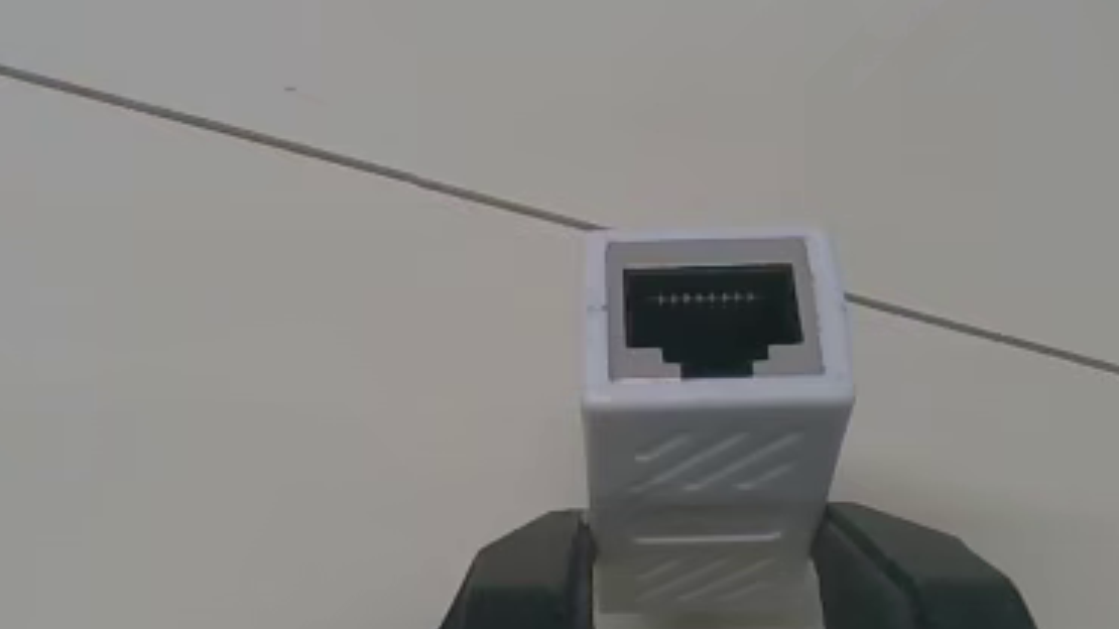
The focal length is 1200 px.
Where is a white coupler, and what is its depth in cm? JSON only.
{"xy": [709, 433], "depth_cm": 9.1}
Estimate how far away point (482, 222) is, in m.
0.15
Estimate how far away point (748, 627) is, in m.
0.11
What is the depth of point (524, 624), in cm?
7.4
